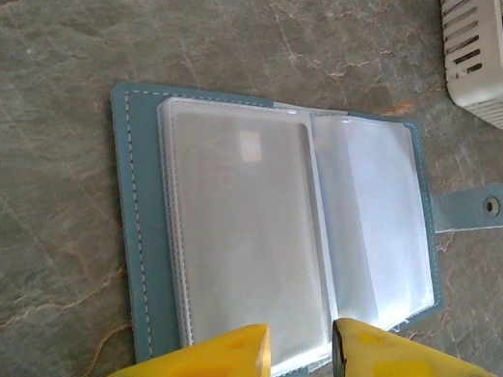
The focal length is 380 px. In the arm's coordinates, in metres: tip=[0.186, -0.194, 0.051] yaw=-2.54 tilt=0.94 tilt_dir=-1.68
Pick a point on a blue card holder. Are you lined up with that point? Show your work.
Blue card holder: pixel (282, 248)
Where the gripper would land if lowered vertically: (231, 327)
Gap right in the image ~ 0.020 m
Gap up in the image ~ 0.027 m
Image right, in the arm's axes = (cos(yaw), sin(yaw)) = (cos(-2.54), sin(-2.54)) = (-0.824, -0.566)
Image up, in the arm's axes = (-sin(yaw), cos(yaw)) = (0.566, -0.824)
Move = gap right * image right + gap up * image up = 0.020 * (-0.824, -0.566) + 0.027 * (0.566, -0.824) = (-0.001, -0.034) m
Target = tip + move = (0.186, -0.194) + (-0.001, -0.034) = (0.185, -0.228) m
Distance to move = sqrt((-0.001)**2 + (-0.034)**2) = 0.034 m
Lined up (within 0.02 m)? 0.034 >= 0.02, so no
